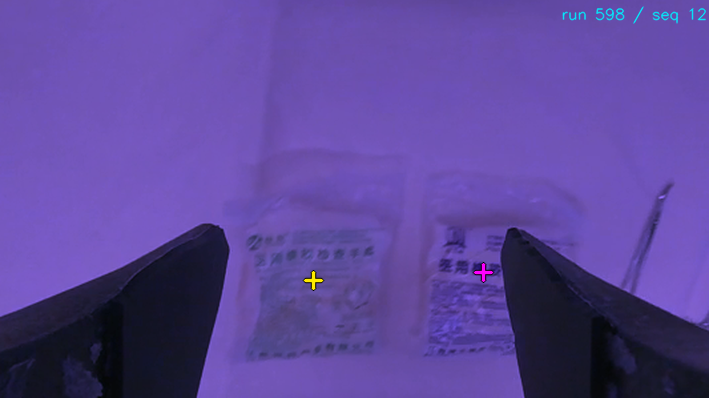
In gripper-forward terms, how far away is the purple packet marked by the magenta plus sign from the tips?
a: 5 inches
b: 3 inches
b

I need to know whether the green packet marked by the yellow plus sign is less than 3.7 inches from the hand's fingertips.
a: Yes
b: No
b

